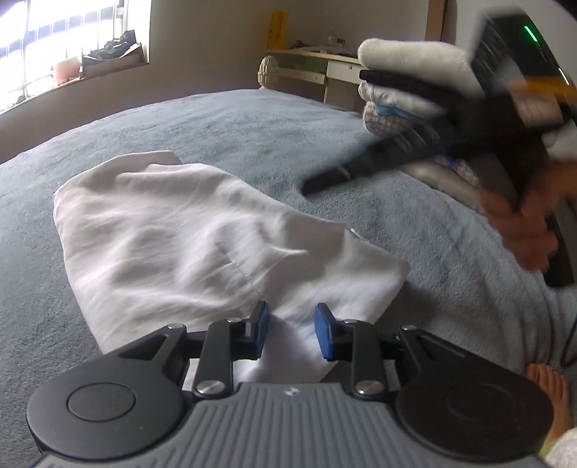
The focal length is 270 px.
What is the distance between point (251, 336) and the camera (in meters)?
0.106

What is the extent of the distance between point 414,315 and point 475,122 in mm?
144

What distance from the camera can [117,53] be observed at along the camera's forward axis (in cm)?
100.2

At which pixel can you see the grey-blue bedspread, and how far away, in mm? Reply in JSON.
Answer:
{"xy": [252, 122], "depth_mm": 520}

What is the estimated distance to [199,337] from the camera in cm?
10.1

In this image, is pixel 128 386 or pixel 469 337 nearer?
pixel 128 386

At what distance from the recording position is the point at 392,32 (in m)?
1.141

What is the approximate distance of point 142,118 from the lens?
0.547 metres

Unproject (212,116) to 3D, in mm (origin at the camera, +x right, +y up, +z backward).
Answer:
(-175, 295, -539)

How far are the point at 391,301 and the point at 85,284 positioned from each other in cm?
21.3

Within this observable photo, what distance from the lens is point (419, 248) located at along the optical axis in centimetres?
25.2

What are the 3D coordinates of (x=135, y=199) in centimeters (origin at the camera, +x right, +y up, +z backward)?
(-14.7, 4.6, -22.2)

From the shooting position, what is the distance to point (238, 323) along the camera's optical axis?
0.111m

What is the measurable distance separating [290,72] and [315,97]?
216mm

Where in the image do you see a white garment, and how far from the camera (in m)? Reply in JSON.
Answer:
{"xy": [202, 245], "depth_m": 0.188}

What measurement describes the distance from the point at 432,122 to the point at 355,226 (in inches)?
6.17

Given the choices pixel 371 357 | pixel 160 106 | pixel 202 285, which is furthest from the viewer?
pixel 160 106

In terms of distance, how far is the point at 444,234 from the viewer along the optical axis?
272 millimetres

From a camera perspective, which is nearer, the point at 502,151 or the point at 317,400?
the point at 317,400
